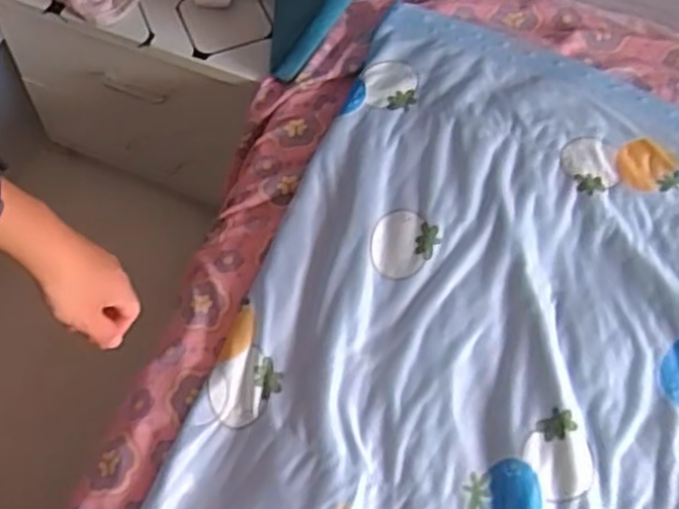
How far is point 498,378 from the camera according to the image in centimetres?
72.6

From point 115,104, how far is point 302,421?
61.0cm

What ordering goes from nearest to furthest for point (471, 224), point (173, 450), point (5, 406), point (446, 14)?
point (173, 450), point (471, 224), point (446, 14), point (5, 406)

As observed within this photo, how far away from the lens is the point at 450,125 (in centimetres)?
82.5

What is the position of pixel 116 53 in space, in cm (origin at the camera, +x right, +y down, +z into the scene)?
(-29.8, -26.9, 94.9)

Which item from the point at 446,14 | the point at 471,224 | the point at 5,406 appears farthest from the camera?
the point at 5,406

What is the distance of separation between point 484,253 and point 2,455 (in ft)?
3.634

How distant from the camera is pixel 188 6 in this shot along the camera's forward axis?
3.026ft

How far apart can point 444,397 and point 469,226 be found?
0.563 feet

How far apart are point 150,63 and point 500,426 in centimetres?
60.3

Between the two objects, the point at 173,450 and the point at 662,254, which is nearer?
the point at 173,450

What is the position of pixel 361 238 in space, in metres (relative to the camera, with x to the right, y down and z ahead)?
(0.019, -0.018, 0.772)

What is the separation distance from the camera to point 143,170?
4.025 ft

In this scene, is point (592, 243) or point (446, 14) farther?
point (446, 14)

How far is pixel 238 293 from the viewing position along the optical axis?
769 mm

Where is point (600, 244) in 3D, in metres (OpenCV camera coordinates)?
(0.251, -0.013, 0.786)

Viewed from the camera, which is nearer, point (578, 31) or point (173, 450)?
point (173, 450)

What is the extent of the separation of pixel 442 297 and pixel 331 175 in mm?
171

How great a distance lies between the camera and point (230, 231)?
0.803 m

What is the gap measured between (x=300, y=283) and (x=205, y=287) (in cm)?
9.8

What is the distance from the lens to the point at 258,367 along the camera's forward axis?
2.371ft

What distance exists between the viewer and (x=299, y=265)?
767 millimetres

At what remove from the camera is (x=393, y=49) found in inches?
34.06
